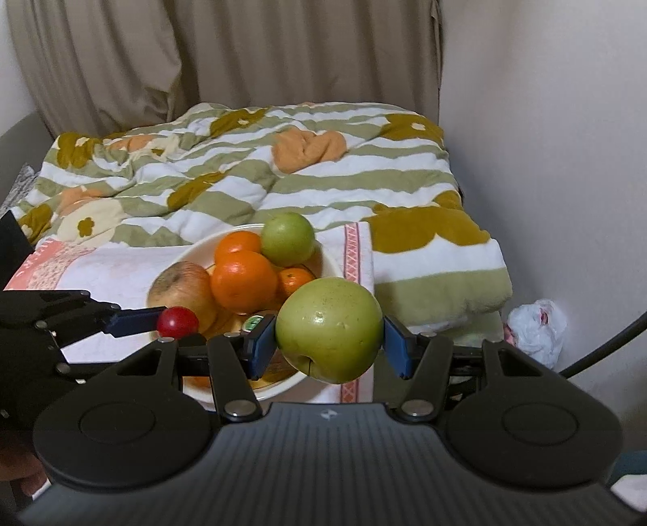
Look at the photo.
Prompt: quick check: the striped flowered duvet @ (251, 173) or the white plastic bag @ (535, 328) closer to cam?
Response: white plastic bag

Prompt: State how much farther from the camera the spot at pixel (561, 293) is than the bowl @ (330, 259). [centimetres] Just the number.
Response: 20

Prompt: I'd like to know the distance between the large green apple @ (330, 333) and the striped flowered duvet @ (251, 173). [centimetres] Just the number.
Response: 70

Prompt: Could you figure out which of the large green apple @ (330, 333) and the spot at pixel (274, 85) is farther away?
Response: spot at pixel (274, 85)

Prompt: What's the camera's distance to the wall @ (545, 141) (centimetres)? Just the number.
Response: 51

